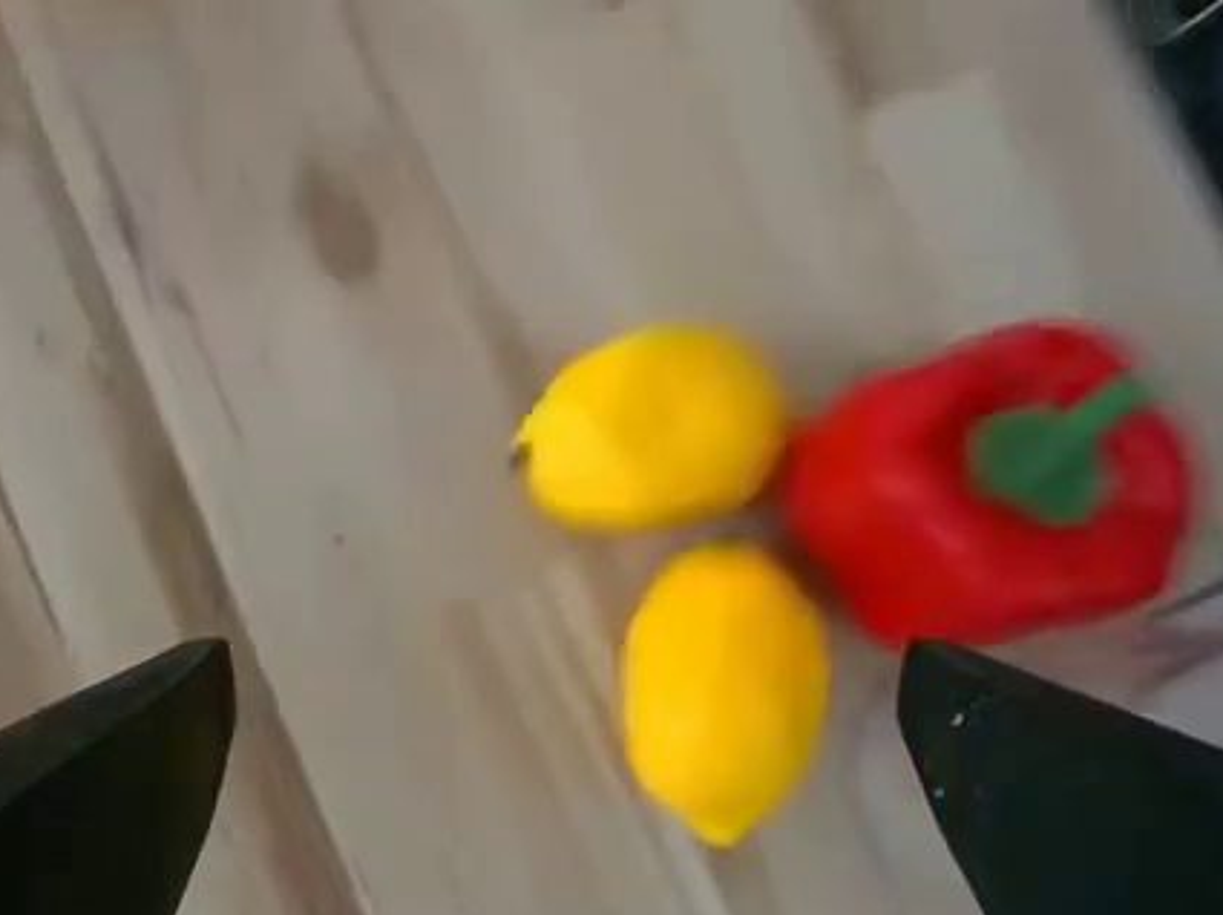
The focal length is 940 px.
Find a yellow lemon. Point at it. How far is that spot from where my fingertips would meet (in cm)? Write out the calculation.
Where the fingertips would meet: at (578, 688), depth ~ 11.0 cm
Yellow lemon: at (726, 671), depth ~ 21.1 cm
Forward = object depth - fingertip depth = 21.1 - 11.0 = 10.1 cm
Right of the fingertips ~ 4.3 cm
Down from the fingertips ~ 1.4 cm
Distance = sqrt(forward**2 + right**2 + down**2) = sqrt(10.1**2 + 4.3**2 + 1.4**2) = 11.1 cm
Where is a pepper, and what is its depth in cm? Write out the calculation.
Location: (988, 490)
Edge pixels: (934, 360), (1044, 626)
Apparent size = sqrt((1044 - 934)**2 + (626 - 360)**2) = 288 px
Actual size ~ 6.0 cm
Depth = focal length * actual size / apparent size = 940 * 6.0 / 288 = 19.6 cm
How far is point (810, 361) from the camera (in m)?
0.270
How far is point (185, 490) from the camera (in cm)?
24.9
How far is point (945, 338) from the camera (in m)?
0.275
